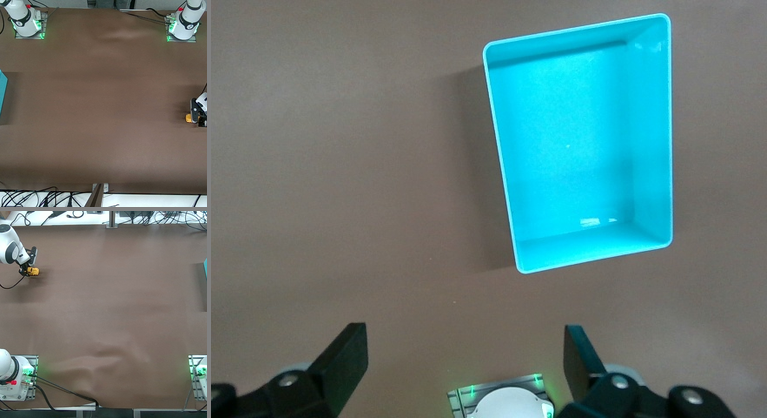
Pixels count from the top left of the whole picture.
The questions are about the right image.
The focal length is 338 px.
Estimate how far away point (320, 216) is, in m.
0.559
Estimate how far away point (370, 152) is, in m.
0.537
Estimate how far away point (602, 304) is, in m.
0.634
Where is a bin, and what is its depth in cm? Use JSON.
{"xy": [584, 139], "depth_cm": 55.2}
